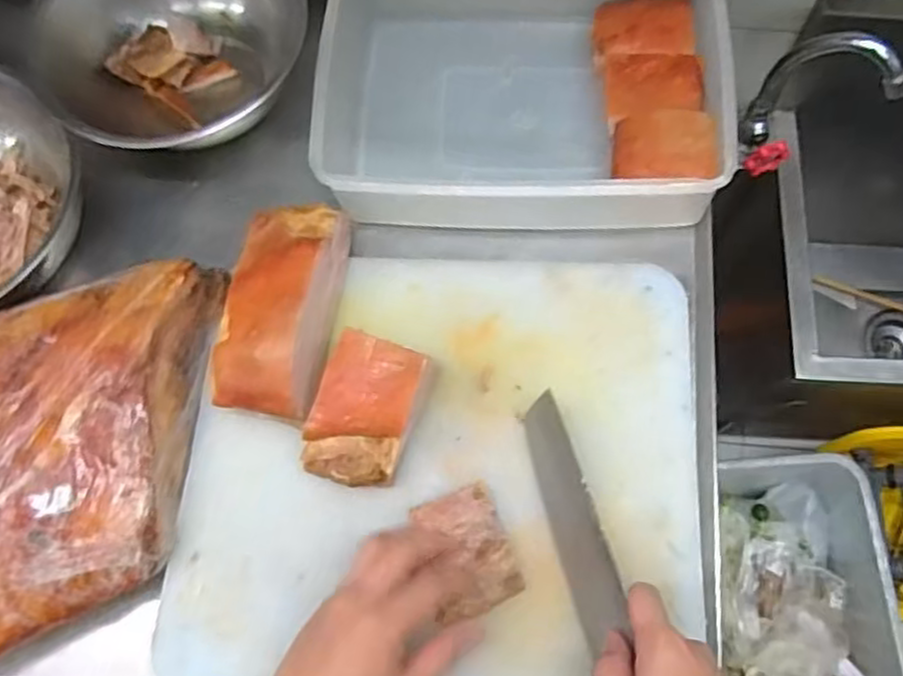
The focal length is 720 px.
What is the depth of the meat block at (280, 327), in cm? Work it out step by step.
Edge pixels: (306, 206), (254, 412)
True span ≈ 16.7 cm
Span in pixels = √((306 - 254)² + (412 - 206)²) = 212 px
Distance = focal length · true span / span in pixels = 720 · 16.7 / 212 = 56.7 cm
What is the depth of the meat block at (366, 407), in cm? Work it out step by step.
Edge pixels: (389, 340), (335, 482)
True span ≈ 11.3 cm
Span in pixels = √((389 - 335)² + (482 - 340)²) = 152 px
Distance = focal length · true span / span in pixels = 720 · 11.3 / 152 = 53.5 cm
